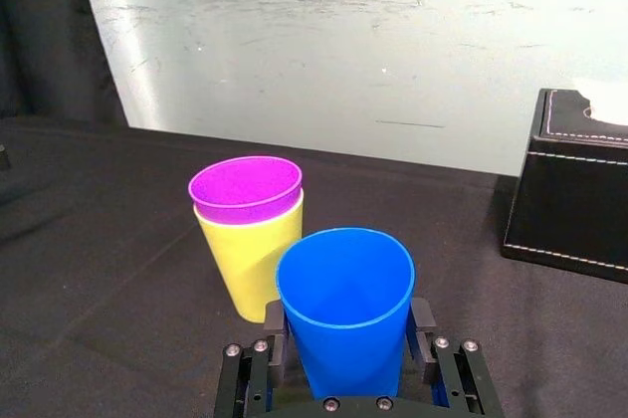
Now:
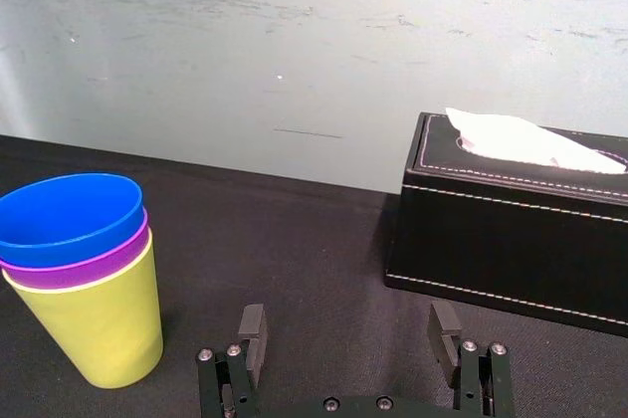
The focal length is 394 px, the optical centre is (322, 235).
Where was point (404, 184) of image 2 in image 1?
[529, 151]
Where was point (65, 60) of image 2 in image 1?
[192, 66]
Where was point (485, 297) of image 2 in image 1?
[612, 269]
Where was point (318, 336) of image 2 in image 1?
[438, 296]
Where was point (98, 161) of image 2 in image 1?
[227, 148]
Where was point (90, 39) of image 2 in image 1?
[214, 46]
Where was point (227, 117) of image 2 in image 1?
[331, 111]
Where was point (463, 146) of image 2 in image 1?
[591, 116]
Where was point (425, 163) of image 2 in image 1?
[552, 131]
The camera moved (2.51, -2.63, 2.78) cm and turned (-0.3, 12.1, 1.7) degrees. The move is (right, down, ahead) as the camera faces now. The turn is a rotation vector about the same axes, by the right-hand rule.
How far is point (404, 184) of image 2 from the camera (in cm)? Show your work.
In image 1: (529, 151)
Lens distortion: small
Without the rotation = (529, 151) rotated by (0.3, -12.1, -1.7) degrees = (430, 151)
Disparity in y = 151 - 184 = -33 px
Pixels from centre = 151 - 235 = -84 px
Depth = (focal length · move down - pixels from centre · move ahead) / disparity = (394 · (-2.63) - (-84) · 2.78) / (-33) = (-1036.22 - (-233.52)) / (-33) = -802.7 / (-33) = 24.3 cm
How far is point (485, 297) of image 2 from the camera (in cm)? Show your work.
In image 1: (612, 269)
Lens distortion: small
Without the rotation = (612, 269) rotated by (0.3, -12.1, -1.7) degrees = (500, 257)
Disparity in y = 257 - 297 = -40 px
Pixels from centre = 257 - 235 = 22 px
Depth = (focal length · move down - pixels from centre · move ahead) / disparity = (394 · (-2.63) - 22 · 2.78) / (-40) = (-1036.22 - 61.16) / (-40) = -1097.38 / (-40) = 27.4 cm
